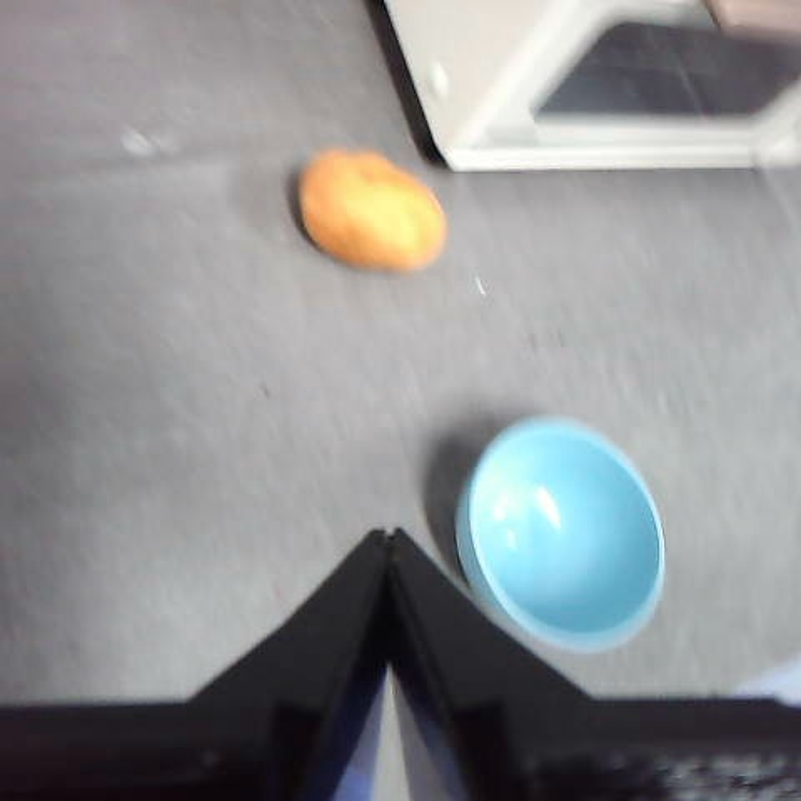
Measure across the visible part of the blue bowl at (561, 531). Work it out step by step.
Real size ≈ 12.1 cm
Edge pixels: (463, 489), (663, 580)
Size in pixels = √((663 - 463)² + (580 - 489)²) = 220 px
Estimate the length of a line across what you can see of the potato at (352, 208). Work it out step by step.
Real size ≈ 9.2 cm
Edge pixels: (299, 205), (446, 215)
Size in pixels = √((446 - 299)² + (215 - 205)²) = 147 px
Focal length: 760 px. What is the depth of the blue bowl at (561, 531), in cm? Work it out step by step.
Depth = focal length · real size / size in pixels = 760 · 12.1 / 220 = 41.8 cm
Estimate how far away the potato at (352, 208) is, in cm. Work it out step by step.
Depth = focal length · real size / size in pixels = 760 · 9.2 / 147 = 47.6 cm
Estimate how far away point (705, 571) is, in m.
0.50
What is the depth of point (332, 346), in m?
0.45
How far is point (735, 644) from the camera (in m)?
0.48
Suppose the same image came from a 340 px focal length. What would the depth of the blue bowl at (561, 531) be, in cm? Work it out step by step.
Depth = focal length · real size / size in pixels = 340 · 12.1 / 220 = 18.7 cm
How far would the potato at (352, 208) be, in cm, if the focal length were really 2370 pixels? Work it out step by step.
Depth = focal length · real size / size in pixels = 2370 · 9.2 / 147 = 148.3 cm
